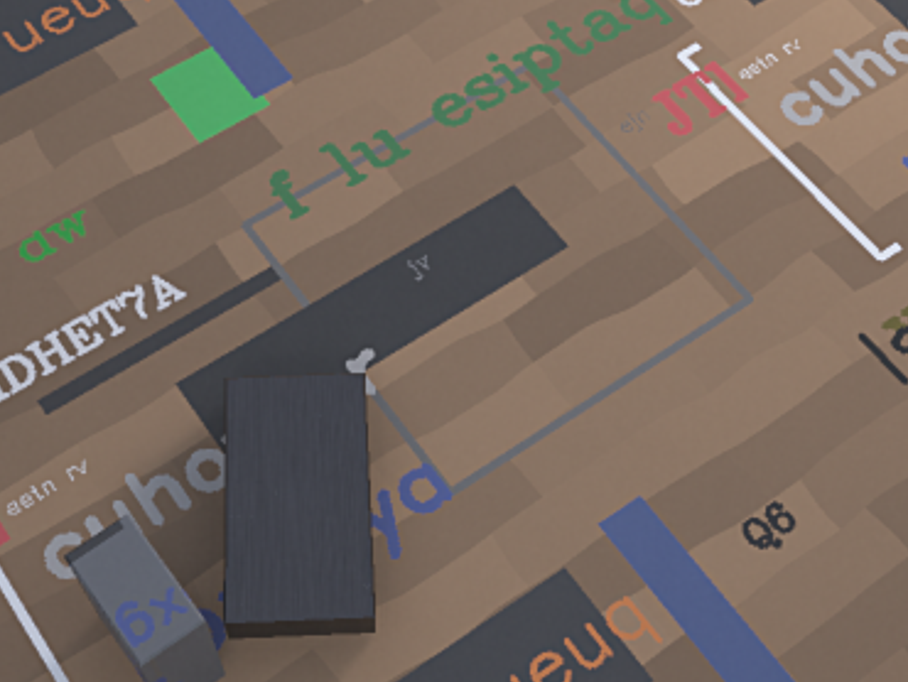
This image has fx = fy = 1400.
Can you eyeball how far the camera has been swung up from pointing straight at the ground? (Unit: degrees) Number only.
29
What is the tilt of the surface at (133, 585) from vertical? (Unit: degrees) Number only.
90
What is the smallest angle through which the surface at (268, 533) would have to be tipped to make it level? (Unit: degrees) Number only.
0
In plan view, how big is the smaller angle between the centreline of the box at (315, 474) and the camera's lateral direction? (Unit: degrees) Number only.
86
